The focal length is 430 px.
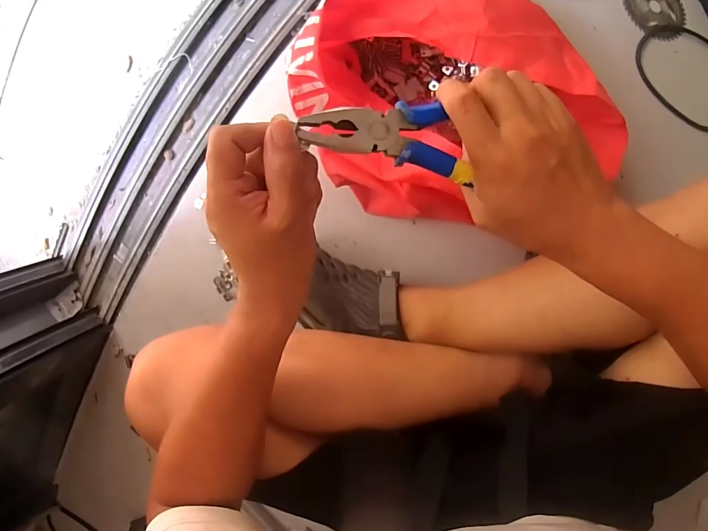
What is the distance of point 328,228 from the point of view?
0.572 m

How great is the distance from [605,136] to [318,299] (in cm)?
36.4

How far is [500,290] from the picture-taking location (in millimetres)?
420

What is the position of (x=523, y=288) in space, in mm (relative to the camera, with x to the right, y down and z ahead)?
(168, 22, 405)

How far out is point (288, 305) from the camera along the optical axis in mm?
291

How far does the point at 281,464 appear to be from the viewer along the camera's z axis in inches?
15.48

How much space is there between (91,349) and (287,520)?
0.495 meters

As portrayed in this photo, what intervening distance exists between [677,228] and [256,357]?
349 mm

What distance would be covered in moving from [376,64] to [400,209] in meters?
0.191

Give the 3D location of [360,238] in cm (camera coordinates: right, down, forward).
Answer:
(0.9, -3.5, 56.6)

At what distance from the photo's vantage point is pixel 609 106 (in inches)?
14.72

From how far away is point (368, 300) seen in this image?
0.484 m

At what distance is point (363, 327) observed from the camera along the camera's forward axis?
0.489m

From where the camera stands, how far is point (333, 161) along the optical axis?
485 millimetres

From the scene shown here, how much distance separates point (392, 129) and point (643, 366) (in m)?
0.313

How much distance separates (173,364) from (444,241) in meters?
0.360

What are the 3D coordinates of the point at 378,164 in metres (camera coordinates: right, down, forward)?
(0.025, -0.103, 0.431)

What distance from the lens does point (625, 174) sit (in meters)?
0.464
